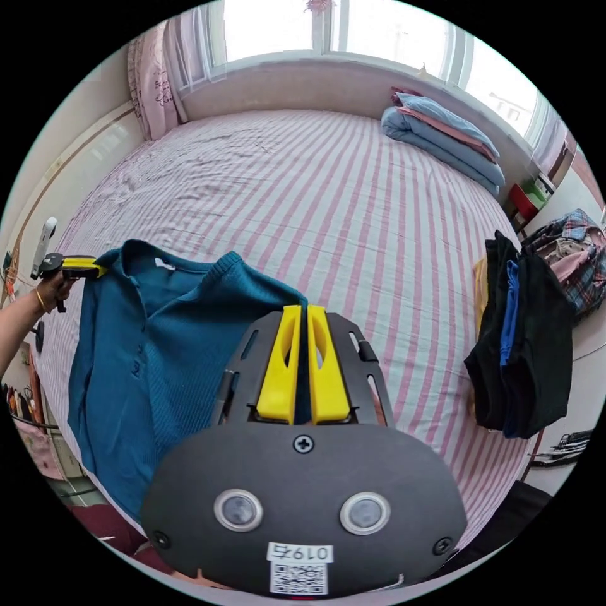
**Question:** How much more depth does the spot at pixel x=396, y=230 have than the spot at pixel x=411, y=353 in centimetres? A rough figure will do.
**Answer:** About 8 centimetres

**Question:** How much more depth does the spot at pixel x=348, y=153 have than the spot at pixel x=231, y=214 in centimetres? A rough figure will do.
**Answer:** About 8 centimetres

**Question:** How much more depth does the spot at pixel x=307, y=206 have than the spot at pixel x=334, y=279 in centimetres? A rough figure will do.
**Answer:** About 6 centimetres

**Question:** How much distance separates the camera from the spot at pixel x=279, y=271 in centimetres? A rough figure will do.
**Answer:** About 29 centimetres

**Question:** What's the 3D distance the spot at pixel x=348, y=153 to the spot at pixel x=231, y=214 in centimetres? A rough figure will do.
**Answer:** About 42 centimetres

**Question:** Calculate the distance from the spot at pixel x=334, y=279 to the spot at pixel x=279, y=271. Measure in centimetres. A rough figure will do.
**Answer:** About 9 centimetres

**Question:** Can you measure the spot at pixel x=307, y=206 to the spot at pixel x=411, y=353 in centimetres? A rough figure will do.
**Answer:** About 34 centimetres

